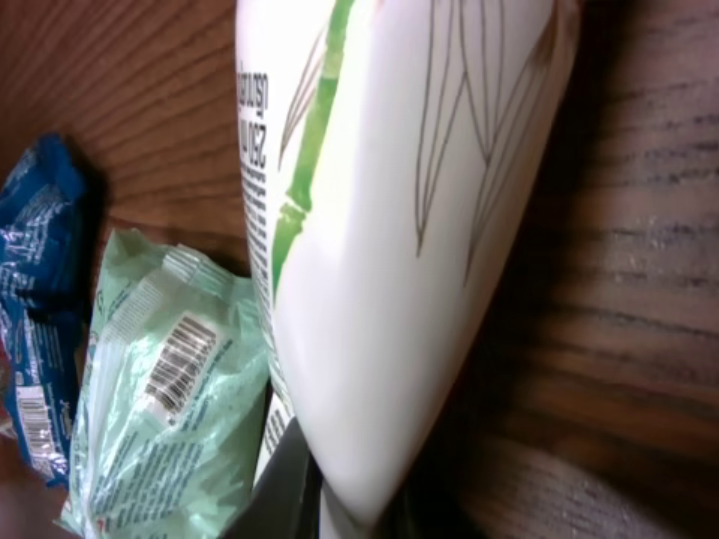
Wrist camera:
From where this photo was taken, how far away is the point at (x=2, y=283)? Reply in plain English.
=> It's roughly 0.216 metres from the lens.
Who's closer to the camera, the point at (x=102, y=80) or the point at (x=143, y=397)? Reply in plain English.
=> The point at (x=143, y=397) is closest.
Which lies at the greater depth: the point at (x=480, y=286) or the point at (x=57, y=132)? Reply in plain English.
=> The point at (x=57, y=132), I'd say.
